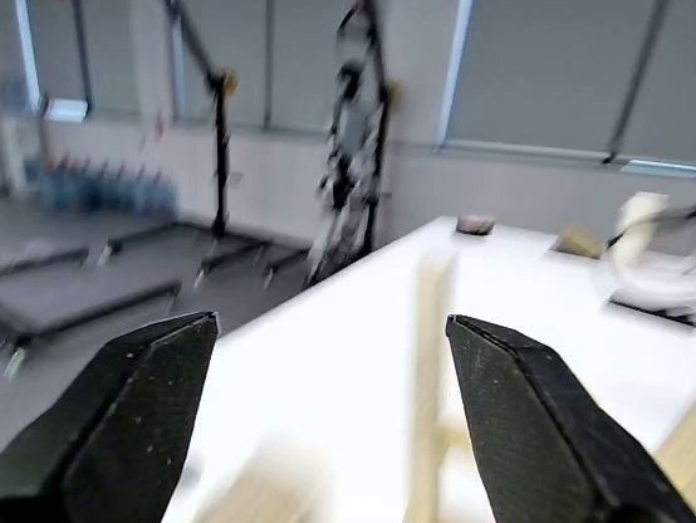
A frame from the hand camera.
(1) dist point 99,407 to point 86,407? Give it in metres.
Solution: About 0.002 metres apart.
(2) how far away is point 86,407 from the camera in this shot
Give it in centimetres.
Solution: It's about 5.6 centimetres away.
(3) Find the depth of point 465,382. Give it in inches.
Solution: Its depth is about 3.5 inches.
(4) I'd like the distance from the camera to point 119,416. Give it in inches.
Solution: I'd estimate 2.3 inches.
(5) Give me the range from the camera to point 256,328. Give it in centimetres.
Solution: About 60.0 centimetres from the camera.
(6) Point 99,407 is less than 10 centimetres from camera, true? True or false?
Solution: true
